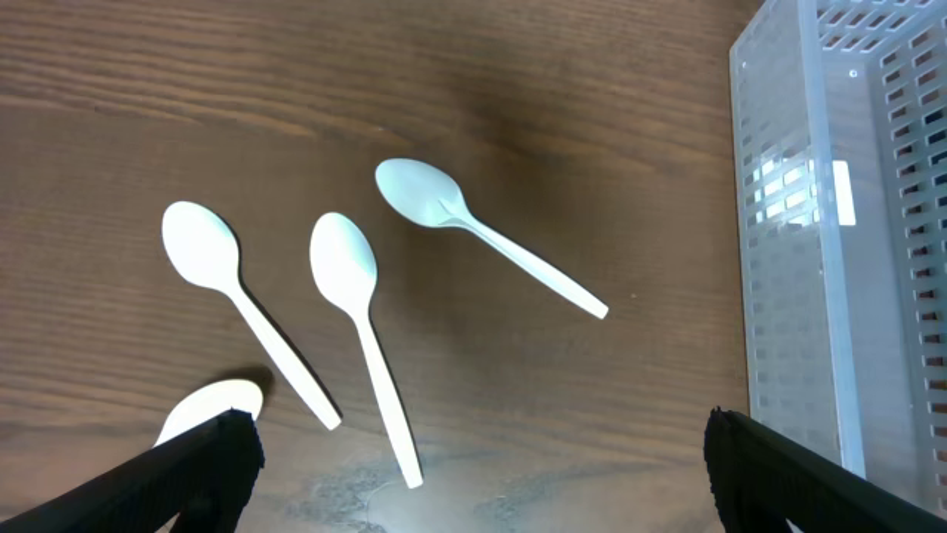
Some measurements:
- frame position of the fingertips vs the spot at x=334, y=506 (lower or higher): higher
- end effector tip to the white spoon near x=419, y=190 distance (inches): 9
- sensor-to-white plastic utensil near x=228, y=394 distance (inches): 11
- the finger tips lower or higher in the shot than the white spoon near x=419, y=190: lower
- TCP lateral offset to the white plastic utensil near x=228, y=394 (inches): left by 5
